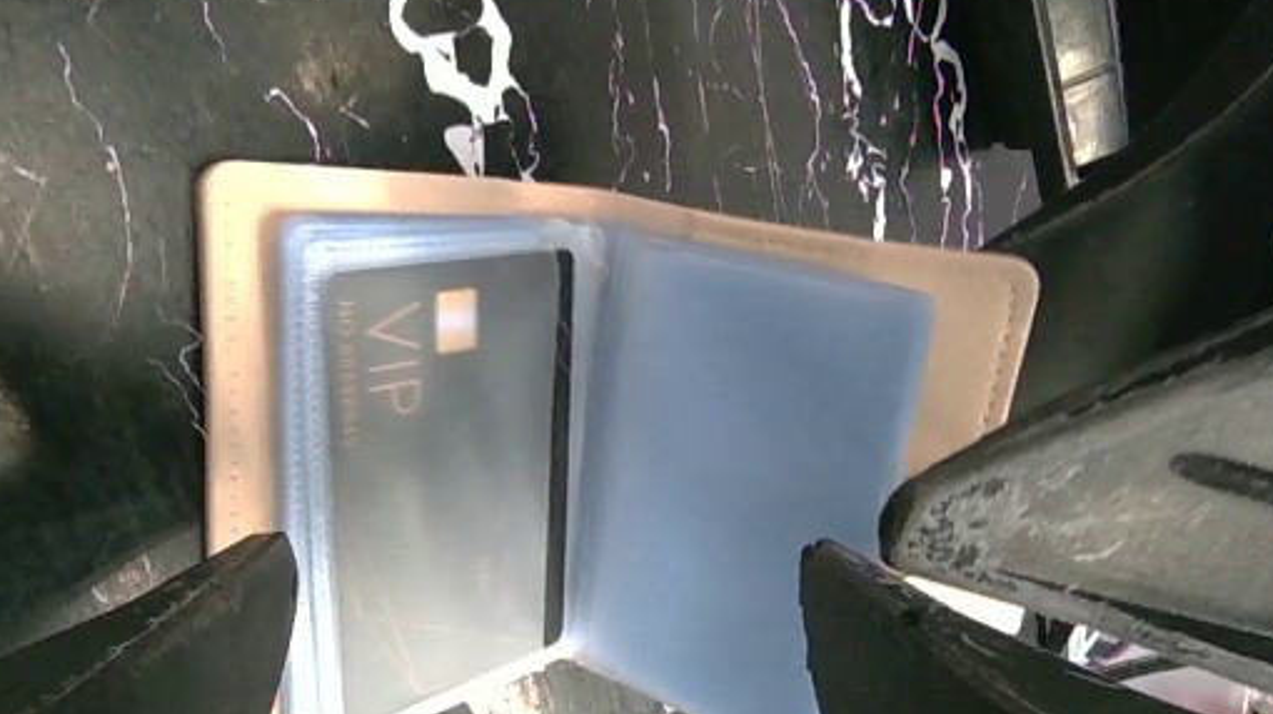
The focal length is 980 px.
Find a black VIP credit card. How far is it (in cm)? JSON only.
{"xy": [445, 353], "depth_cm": 18.1}
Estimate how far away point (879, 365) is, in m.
0.157
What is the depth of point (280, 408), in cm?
16.4
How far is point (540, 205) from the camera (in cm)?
19.4
